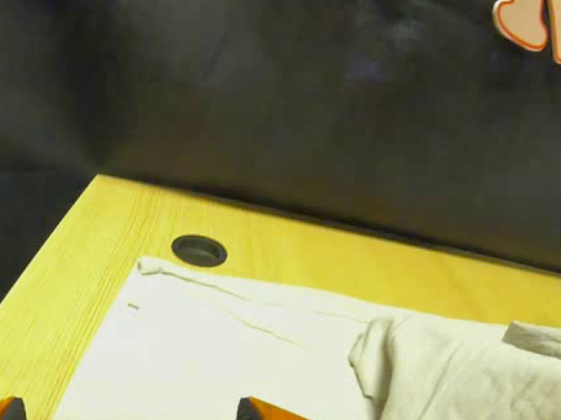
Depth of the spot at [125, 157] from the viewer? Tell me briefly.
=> Maybe 46.3 cm.
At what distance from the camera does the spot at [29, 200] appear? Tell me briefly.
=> 43.7 cm.
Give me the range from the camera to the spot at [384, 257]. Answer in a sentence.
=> I'd say 51.0 cm.
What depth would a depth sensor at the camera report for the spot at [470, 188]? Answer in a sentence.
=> I'd estimate 54.3 cm.
